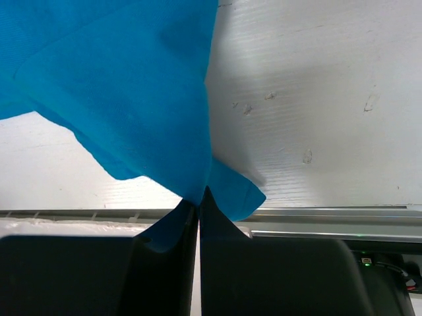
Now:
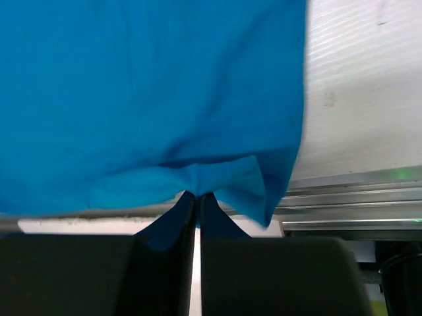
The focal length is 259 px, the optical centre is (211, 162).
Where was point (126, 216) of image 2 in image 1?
[99, 217]
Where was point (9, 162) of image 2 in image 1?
out of view
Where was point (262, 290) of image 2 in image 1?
on the gripper
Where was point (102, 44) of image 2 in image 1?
[61, 91]
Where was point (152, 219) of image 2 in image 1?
[129, 223]
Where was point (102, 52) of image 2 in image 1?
[62, 99]
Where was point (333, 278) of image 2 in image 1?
on the gripper
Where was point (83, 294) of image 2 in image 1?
on the gripper
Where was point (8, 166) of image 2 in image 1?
out of view
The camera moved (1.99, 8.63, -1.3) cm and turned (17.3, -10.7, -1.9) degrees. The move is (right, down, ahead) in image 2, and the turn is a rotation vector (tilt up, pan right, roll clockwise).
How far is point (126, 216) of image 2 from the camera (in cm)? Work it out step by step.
Match in image 1: (99, 217)
Lens distortion: small
With the camera's turn undone = (99, 217) rotated by (-17.3, 10.7, 1.9) degrees = (141, 297)
Shift in y = 297 - 216 = 81 px
Pixels from centre = 297 - 162 = 135 px
Depth = (focal length · move down - pixels from centre · move ahead) / shift = (259 · 8.63 - 135 · (-1.3)) / 81 = (2235.17 - (-175.5)) / 81 = 2410.67 / 81 = 29.8 cm
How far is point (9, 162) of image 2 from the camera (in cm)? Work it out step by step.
Match in image 1: out of view, so can't triangulate
Depth ≈ 27.1 cm
